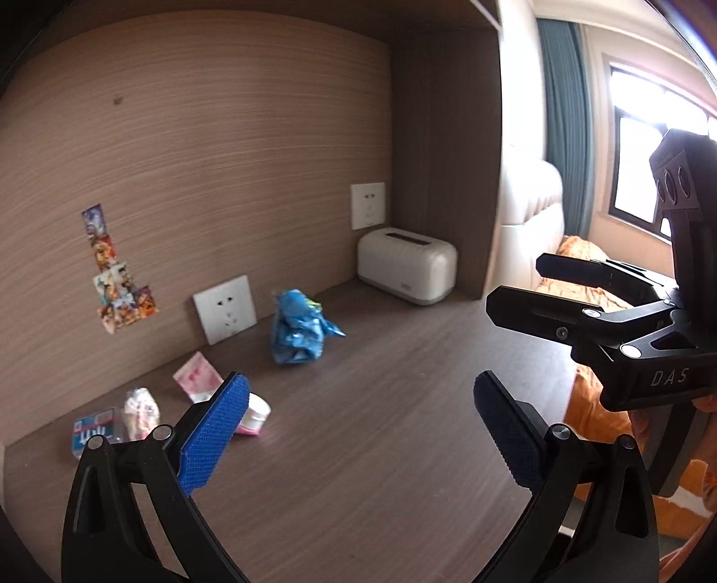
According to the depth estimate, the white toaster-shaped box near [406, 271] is 443 mm from the camera.
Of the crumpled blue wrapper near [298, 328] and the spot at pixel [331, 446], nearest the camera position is the spot at pixel [331, 446].
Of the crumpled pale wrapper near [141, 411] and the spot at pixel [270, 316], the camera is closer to the crumpled pale wrapper near [141, 411].
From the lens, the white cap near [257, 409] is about 231 mm away.
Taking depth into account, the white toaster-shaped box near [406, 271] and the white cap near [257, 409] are 310 mm apart.
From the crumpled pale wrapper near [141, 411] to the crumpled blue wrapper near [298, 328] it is 205 mm.
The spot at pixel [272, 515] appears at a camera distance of 170 mm.
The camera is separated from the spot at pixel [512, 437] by 72 mm.
